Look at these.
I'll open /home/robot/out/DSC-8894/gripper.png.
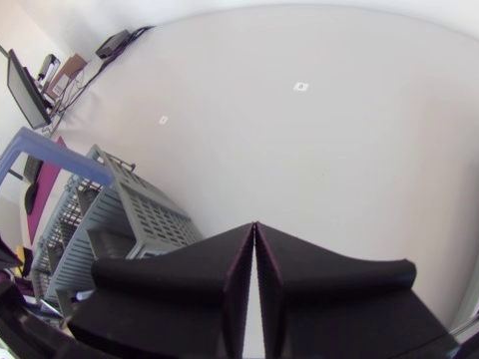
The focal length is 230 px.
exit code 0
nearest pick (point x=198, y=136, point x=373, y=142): point x=373, y=142
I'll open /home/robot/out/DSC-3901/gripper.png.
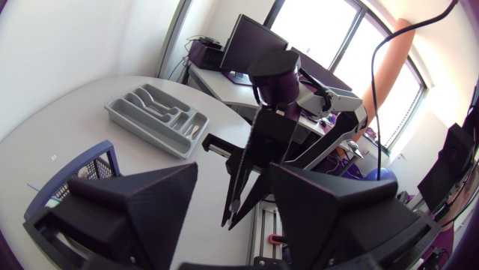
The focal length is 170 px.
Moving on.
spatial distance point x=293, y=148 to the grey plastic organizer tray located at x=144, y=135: 226.3 centimetres
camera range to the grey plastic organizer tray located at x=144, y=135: 49.0 centimetres
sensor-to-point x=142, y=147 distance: 49.5 centimetres
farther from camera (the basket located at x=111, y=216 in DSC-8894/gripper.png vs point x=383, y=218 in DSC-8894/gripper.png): the basket located at x=111, y=216 in DSC-8894/gripper.png
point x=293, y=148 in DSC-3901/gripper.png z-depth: 238.6 centimetres
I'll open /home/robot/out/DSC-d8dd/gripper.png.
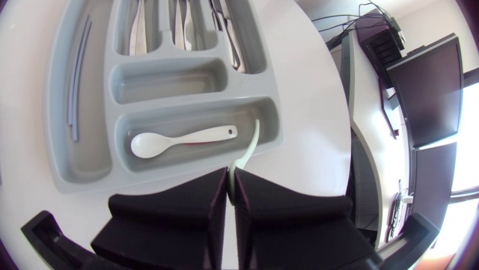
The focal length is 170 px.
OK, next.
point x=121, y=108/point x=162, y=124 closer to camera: point x=121, y=108
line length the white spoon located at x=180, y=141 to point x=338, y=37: 101.9 centimetres
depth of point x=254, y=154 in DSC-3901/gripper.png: 20.4 centimetres
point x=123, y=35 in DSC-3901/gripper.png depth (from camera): 70.1 centimetres
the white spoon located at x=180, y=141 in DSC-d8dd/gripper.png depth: 18.8 centimetres
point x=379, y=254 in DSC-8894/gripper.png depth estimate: 16.8 centimetres
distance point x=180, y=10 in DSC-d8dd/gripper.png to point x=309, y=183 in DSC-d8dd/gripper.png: 36.1 centimetres
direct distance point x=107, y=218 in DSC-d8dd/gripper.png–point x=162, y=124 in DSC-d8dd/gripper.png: 13.7 centimetres
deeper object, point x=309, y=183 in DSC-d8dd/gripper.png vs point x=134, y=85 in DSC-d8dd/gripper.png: point x=309, y=183 in DSC-d8dd/gripper.png
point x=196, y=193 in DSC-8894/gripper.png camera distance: 27.7 centimetres
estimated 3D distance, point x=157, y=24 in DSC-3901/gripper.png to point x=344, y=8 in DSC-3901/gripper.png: 248.4 centimetres
